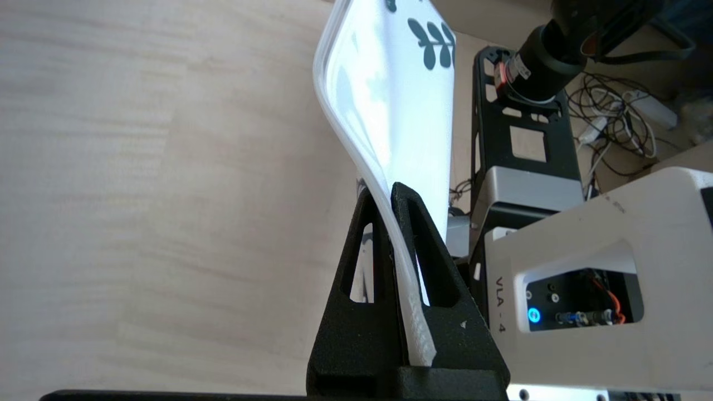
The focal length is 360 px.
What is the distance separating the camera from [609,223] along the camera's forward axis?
284 mm

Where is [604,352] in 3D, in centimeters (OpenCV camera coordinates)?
(18.7, 11.0, 26.9)

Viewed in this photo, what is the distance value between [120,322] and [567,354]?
0.329m

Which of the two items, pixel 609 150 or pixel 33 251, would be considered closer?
pixel 33 251

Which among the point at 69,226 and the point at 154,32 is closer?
the point at 69,226

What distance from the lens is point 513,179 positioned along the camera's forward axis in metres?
0.473

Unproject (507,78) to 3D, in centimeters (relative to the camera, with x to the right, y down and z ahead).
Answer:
(21.9, -18.4, 51.9)

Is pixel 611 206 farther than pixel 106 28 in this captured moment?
Yes

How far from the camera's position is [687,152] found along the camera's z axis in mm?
1489

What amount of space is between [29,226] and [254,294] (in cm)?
12.0

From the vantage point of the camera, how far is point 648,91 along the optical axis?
158.4 cm

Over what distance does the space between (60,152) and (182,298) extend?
0.110m

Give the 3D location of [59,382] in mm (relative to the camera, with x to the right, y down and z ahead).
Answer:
(-137, 82, 167)

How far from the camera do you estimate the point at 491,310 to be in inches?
16.58

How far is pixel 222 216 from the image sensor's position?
213mm

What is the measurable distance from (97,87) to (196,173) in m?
0.082

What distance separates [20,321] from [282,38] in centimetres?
23.0

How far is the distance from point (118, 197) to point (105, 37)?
0.372ft

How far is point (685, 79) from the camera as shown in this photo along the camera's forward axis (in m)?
1.531

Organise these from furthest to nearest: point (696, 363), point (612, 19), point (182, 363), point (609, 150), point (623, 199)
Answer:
point (609, 150), point (612, 19), point (623, 199), point (696, 363), point (182, 363)

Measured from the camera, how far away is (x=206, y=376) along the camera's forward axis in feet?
0.596

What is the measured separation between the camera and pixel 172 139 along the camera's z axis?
22.2cm

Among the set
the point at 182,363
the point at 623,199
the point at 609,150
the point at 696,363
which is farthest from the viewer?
the point at 609,150
